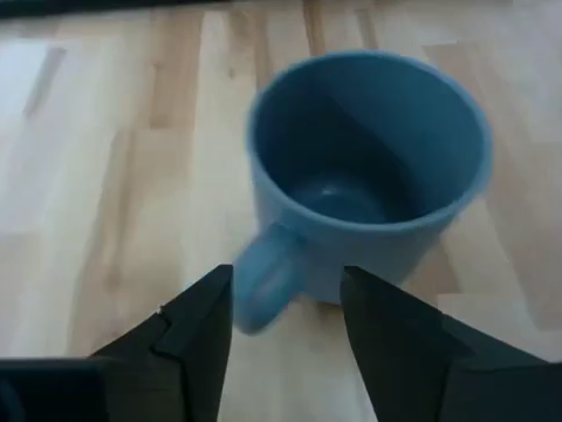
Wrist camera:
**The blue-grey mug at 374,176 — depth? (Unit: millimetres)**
about 198 millimetres

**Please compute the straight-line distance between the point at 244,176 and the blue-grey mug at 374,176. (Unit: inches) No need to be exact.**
about 3 inches

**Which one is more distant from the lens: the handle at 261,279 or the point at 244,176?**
the point at 244,176

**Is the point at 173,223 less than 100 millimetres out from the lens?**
no

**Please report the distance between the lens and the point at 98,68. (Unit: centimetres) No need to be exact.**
about 29 centimetres

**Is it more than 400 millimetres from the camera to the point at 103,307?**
no

